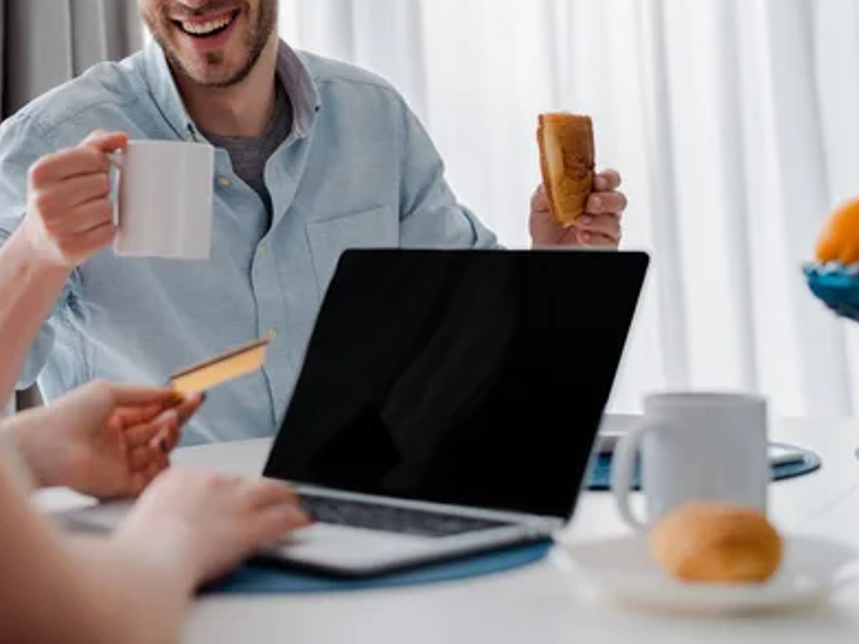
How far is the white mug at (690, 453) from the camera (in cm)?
108.0
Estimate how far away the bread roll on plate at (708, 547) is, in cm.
90.7
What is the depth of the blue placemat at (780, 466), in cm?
138.5
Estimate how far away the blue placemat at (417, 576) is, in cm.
98.6
